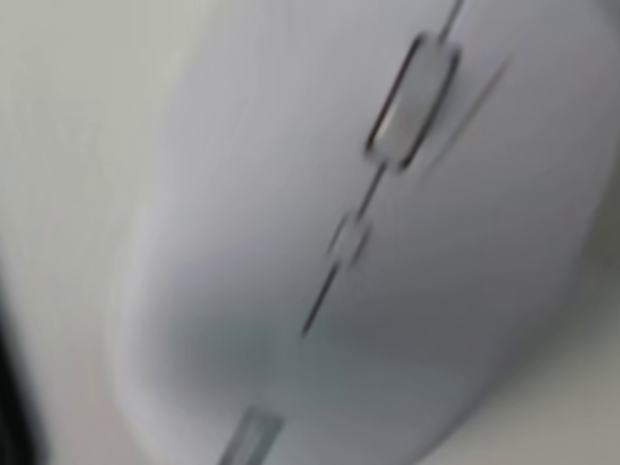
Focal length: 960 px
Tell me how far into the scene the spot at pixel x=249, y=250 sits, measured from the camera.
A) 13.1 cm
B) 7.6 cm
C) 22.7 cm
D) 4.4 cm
A) 13.1 cm

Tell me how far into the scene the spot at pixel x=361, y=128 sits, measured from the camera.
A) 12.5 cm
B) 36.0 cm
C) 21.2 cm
A) 12.5 cm

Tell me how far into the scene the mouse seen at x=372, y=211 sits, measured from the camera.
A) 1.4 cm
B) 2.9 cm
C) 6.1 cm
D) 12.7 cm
D) 12.7 cm

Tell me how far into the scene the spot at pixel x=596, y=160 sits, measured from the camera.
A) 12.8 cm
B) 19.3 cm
A) 12.8 cm

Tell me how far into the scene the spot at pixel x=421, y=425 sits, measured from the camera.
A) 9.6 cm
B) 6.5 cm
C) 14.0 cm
C) 14.0 cm

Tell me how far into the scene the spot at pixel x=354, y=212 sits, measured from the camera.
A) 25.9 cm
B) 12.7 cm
B) 12.7 cm

